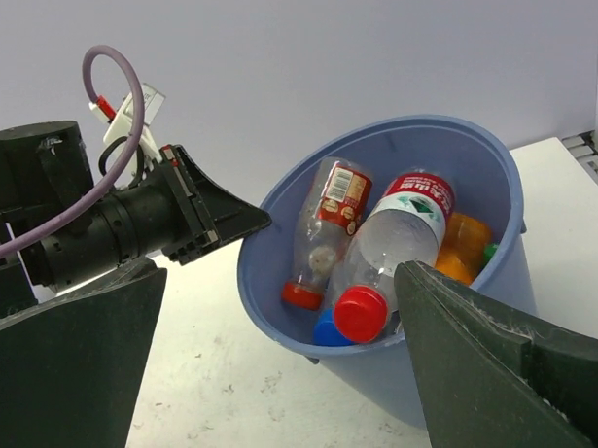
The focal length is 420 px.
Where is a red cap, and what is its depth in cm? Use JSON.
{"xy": [362, 309], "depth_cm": 27.9}
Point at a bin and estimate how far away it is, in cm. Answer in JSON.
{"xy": [441, 144], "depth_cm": 38.8}
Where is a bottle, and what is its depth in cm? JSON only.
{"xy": [399, 236], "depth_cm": 33.0}
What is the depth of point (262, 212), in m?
0.422
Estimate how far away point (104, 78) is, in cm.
67.9
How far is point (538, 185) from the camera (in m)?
0.658
